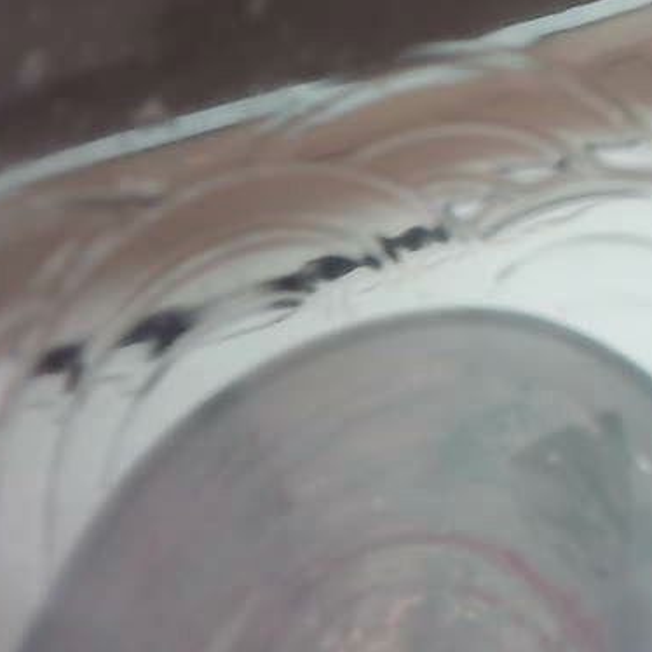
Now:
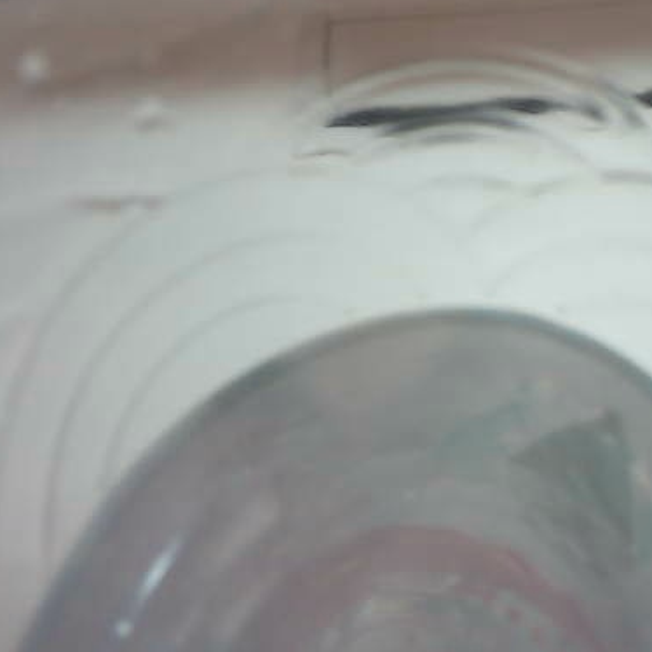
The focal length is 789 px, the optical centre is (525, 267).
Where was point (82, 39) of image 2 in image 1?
out of view
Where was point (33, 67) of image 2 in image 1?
out of view
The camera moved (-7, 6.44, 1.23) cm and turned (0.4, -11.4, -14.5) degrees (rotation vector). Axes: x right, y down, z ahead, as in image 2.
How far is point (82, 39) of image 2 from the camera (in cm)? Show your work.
Same point in image 1: out of view, so can't triangulate
Depth by eye ≈ 41.3 cm
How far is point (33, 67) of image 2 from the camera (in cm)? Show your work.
Same point in image 1: out of view, so can't triangulate
Depth by eye ≈ 39.4 cm
